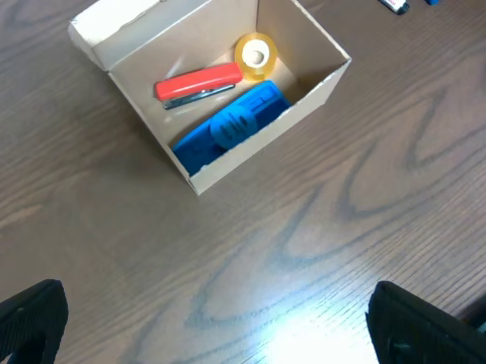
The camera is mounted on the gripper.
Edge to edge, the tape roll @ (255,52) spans 5.0 cm.
